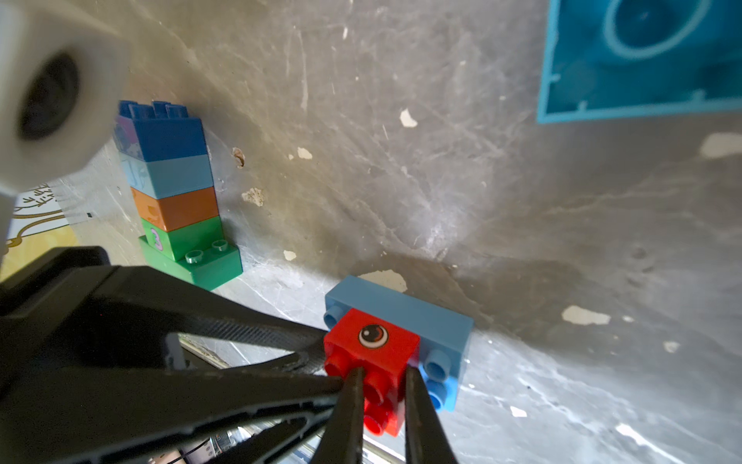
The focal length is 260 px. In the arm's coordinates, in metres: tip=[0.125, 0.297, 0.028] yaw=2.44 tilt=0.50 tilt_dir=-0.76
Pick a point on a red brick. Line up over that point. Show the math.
Red brick: pixel (395, 349)
Where the gripper would land: (380, 382)
Offset right in the image ≈ 0.004 m
Offset up in the image ≈ 0.015 m
Image right, in the arm's axes = (cos(yaw), sin(yaw)) = (cos(2.44), sin(2.44)) = (-0.764, 0.645)
Image up, in the arm's axes = (-sin(yaw), cos(yaw)) = (-0.645, -0.764)
Move = offset right × image right + offset up × image up = 0.004 × (-0.764, 0.645) + 0.015 × (-0.645, -0.764) = (-0.013, -0.009) m
New position = tip + move = (0.125, 0.297) + (-0.013, -0.009) = (0.112, 0.288) m
Length of the move = √((-0.013)² + (-0.009)²) = 0.016 m
Lined up to begin with (within 0.02 m)? 0.016 < 0.02, so yes
